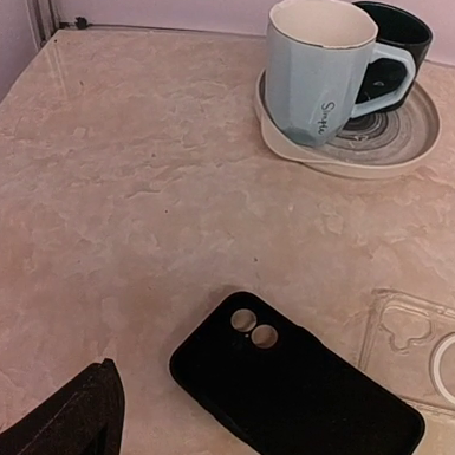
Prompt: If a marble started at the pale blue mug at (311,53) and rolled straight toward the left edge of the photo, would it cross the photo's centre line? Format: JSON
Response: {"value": "yes"}

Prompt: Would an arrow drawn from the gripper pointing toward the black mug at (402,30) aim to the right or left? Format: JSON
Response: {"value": "right"}

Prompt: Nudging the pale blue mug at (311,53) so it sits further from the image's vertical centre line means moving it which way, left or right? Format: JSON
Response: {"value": "right"}

